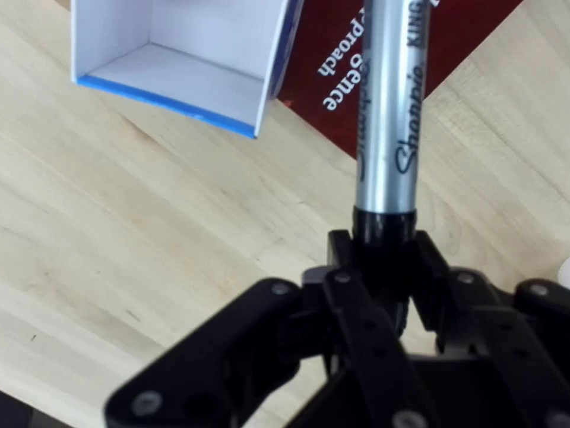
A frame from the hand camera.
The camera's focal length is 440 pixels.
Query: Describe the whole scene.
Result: A black gripper holds a silver and black Sharpie King Size marker upright over a light wooden surface. Behind it are an open white box with a blue edge and a dark red item with white lettering.
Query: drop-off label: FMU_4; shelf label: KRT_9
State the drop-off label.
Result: FMU_4
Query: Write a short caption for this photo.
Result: Robot gripper holding a Sharpie marker
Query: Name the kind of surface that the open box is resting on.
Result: A light wooden surface
Query: delta depth the spot at (212, 32) vs the marker at pixel (391, 130)? Use a full sentence.
Result: Seen from the camera, the spot at (212, 32) lies further off than the marker at pixel (391, 130) by about 5.3 inches.
Query: Using depth, how far is the spot at (481, 93) from the spot at (20, 186)? Use a full sentence.
Result: The direct distance between the spot at (481, 93) and the spot at (20, 186) works out to 15.6 inches.
Query: Can you estimate how far the spot at (360, 374) is from the spot at (547, 157)? Use a full sentence.
Result: As the crow flies, the spot at (547, 157) to the spot at (360, 374) is 12.6 inches.
Query: How much is the distance from the spot at (212, 32) to the marker at pixel (391, 130)? Use a full sentence.
Result: The actual distance between the spot at (212, 32) and the marker at pixel (391, 130) is close to 7.0 inches.
